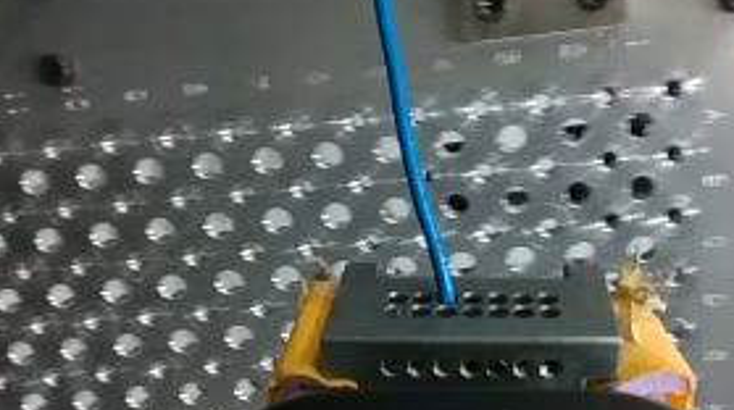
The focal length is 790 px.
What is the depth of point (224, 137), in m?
0.258
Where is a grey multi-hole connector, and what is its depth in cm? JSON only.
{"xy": [527, 335], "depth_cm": 11.6}
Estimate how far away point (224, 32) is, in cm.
24.9
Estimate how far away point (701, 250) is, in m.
0.258
